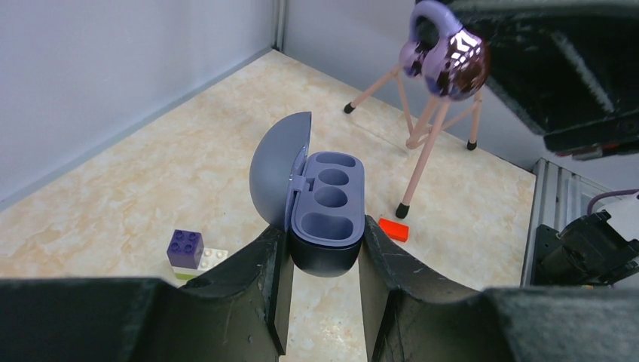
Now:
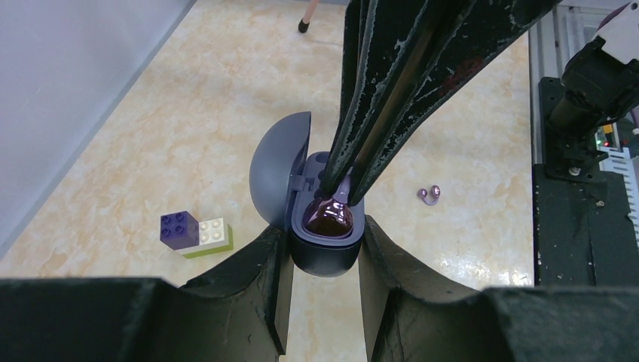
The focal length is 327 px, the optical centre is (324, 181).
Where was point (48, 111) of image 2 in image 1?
[105, 99]
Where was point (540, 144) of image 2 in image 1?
[529, 283]
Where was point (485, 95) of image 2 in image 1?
[489, 222]
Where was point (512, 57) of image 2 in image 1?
[518, 198]
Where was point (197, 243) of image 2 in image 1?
[195, 267]
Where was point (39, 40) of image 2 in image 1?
[130, 41]
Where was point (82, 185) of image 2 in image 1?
[103, 172]
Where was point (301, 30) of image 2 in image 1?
[346, 111]
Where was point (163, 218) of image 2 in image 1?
[177, 232]
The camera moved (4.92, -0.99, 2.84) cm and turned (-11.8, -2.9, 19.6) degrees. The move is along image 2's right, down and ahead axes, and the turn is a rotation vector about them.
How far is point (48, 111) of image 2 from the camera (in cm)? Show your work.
In image 1: (105, 99)
Lens distortion: small
Corrected for the turn = (105, 99) rotated by (11.8, 2.9, -19.6) degrees = (92, 108)
Disparity in x = 92 − 48 = 44 px
Pixels from centre = 92 − 324 = -232 px
Depth = (focal length × move right − pixels from centre × move ahead) ÷ disparity = (327 × 4.92 − (-232) × 2.84) ÷ 44 = (1608.84 − (-658.88)) ÷ 44 = 2267.72 ÷ 44 = 51.5 cm
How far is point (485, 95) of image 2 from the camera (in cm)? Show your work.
In image 1: (489, 222)
Lens distortion: small
Corrected for the turn = (489, 222) rotated by (11.8, 2.9, -19.6) degrees = (505, 93)
Disparity in x = 505 − 485 = 20 px
Pixels from centre = 505 − 324 = 181 px
Depth = (focal length × move right − pixels from centre × move ahead) ÷ disparity = (327 × 4.92 − 181 × 2.84) ÷ 20 = (1608.84 − 514.04) ÷ 20 = 1094.8 ÷ 20 = 54.7 cm
